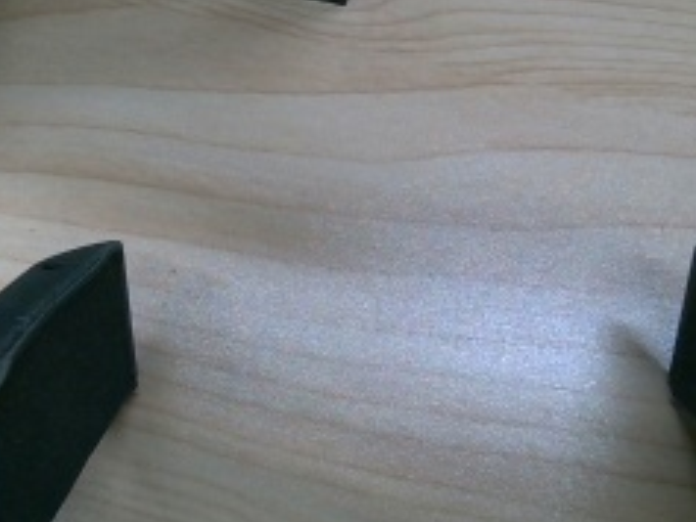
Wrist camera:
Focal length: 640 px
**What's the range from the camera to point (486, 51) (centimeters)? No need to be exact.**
17 cm.

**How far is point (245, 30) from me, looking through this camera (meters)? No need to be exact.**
It's 0.17 m away.

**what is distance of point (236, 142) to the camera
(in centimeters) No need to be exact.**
16 cm, roughly.

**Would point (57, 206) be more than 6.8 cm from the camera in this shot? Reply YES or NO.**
YES

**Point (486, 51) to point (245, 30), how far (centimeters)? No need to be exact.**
My estimate is 7 cm.

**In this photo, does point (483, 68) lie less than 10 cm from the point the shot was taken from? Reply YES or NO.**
NO

